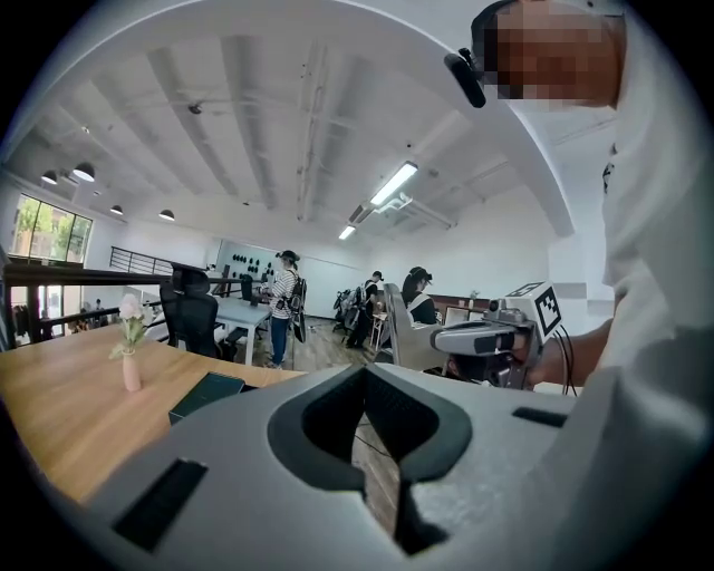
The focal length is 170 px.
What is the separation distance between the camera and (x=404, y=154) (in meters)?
2.224

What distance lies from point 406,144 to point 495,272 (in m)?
2.292

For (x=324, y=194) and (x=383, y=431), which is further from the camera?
(x=324, y=194)

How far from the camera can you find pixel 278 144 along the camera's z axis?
8.041ft

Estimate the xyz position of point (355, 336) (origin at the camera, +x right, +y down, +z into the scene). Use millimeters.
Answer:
(-69, 1184, 3578)

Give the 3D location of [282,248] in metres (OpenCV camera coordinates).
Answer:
(-2.448, -1.104, 5.137)

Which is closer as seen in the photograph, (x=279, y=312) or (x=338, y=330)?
(x=279, y=312)

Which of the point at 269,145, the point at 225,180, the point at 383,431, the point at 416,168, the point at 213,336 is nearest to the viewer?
the point at 383,431

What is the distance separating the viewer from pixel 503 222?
79.46 inches

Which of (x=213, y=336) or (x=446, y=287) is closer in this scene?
(x=213, y=336)

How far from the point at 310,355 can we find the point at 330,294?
295.1 centimetres

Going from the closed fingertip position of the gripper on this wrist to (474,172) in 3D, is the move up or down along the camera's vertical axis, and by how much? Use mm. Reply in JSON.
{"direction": "up", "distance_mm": 1682}

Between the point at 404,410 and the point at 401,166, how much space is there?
2.488m

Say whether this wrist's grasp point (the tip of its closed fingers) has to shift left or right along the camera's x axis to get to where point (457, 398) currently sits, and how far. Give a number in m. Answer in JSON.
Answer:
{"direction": "right", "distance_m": 0.031}

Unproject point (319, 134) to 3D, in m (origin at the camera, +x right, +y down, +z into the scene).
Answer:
(-0.611, -2.330, 2.116)

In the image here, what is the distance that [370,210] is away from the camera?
124.82 inches

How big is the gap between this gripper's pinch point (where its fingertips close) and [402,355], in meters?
0.109

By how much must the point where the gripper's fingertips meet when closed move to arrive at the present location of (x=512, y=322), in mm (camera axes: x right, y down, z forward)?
(189, -1, 58)

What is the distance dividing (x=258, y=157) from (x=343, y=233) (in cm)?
302.7

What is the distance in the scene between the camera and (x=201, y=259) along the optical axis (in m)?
4.308

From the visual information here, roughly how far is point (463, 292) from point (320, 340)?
2.971 metres

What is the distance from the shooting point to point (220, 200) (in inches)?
171.04

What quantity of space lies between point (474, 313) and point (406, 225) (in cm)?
305.0

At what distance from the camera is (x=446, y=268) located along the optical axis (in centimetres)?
298.2

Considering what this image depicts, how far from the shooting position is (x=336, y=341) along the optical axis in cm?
368.6

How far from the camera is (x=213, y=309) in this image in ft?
2.874

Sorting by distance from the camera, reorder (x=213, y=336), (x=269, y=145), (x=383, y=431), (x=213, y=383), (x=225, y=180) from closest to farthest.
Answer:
(x=383, y=431)
(x=213, y=383)
(x=213, y=336)
(x=269, y=145)
(x=225, y=180)
